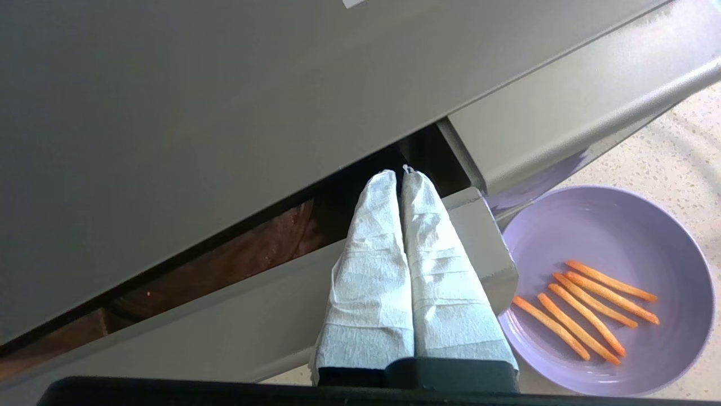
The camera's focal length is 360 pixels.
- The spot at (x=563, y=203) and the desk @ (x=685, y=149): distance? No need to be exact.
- 125 millimeters
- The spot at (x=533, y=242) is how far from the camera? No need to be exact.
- 370 millimeters
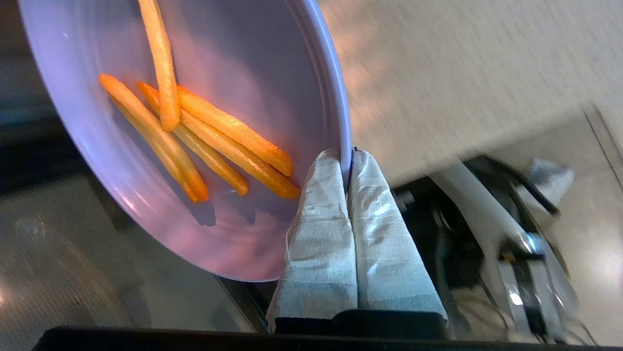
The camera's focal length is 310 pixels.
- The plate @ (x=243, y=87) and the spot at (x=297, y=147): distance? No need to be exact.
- 48 millimeters
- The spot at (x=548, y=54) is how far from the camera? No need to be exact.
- 176 millimeters
